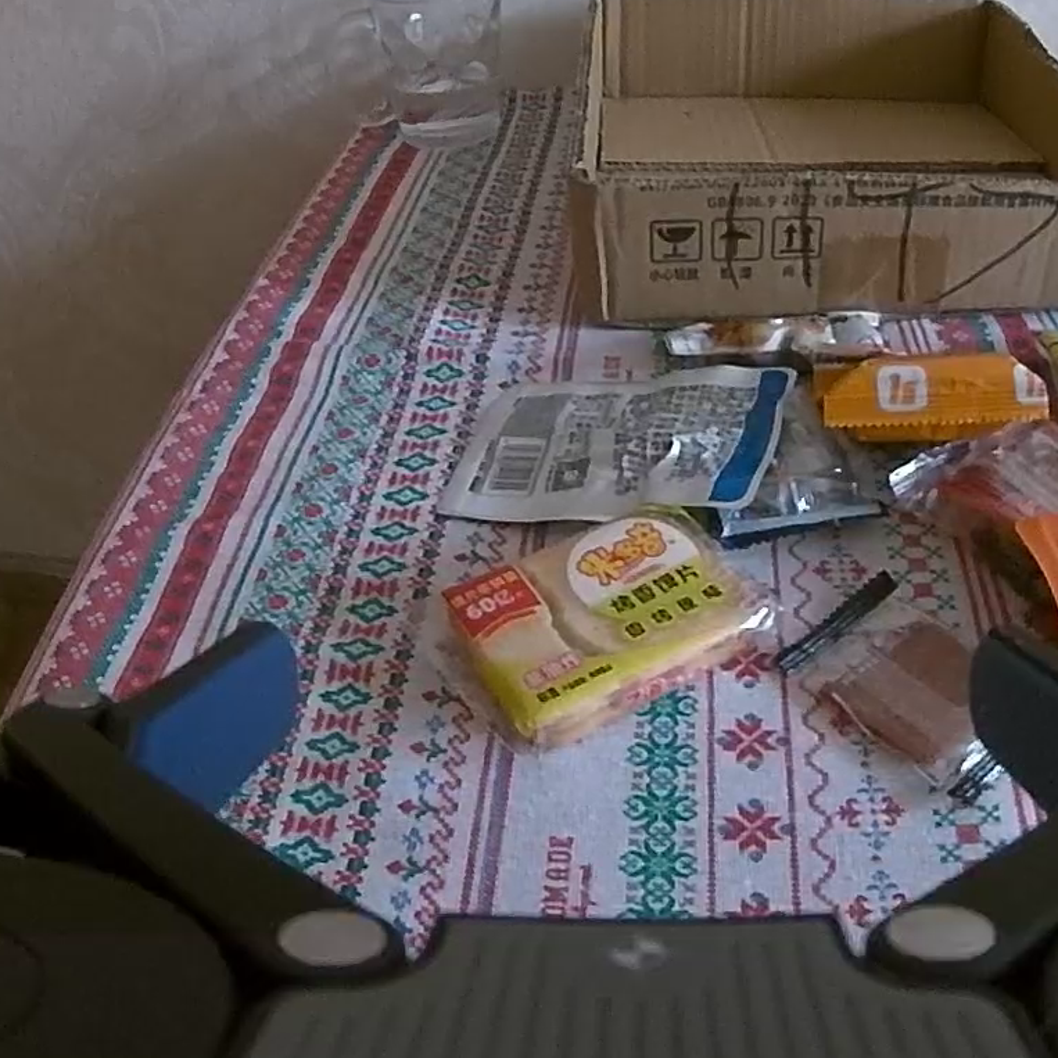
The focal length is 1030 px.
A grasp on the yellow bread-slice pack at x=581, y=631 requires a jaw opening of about 8 cm.
